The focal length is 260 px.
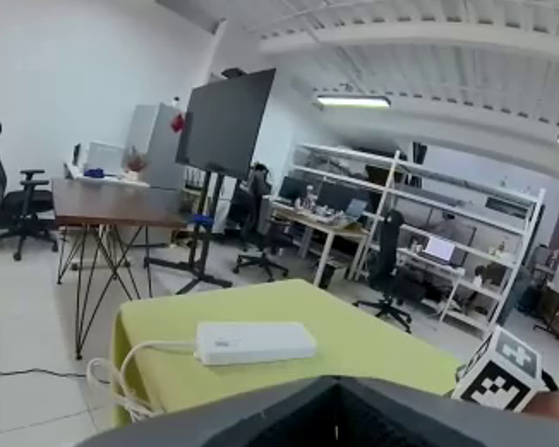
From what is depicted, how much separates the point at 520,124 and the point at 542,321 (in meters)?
4.393

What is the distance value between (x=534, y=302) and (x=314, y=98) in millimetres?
6725

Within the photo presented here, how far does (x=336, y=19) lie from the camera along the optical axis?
7.745ft

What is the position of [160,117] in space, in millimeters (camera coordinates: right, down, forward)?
(-1182, -1045, 2472)

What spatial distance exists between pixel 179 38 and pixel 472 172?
5.729 metres

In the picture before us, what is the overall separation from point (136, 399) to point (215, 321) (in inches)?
8.36

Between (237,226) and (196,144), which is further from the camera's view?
(237,226)

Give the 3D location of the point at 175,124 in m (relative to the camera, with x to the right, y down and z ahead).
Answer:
(-1.069, -1.015, 2.602)

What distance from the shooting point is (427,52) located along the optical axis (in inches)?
87.86

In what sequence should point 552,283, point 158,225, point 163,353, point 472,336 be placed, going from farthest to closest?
point 552,283 → point 472,336 → point 158,225 → point 163,353

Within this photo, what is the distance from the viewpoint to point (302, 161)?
4.762 metres

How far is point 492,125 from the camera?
256.7 centimetres

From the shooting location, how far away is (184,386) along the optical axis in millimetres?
327

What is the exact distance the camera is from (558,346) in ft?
7.724

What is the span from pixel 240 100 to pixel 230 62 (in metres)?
1.968

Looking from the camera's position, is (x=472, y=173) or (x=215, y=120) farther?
(x=472, y=173)

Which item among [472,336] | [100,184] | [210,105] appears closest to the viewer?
[100,184]

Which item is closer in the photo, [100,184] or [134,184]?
[100,184]

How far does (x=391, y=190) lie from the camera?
3325 mm

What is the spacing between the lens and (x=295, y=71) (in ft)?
12.787

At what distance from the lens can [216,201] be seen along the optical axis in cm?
213.3

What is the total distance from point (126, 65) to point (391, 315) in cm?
394.9

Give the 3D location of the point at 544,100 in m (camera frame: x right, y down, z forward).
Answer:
(2.715, -1.470, 1.797)
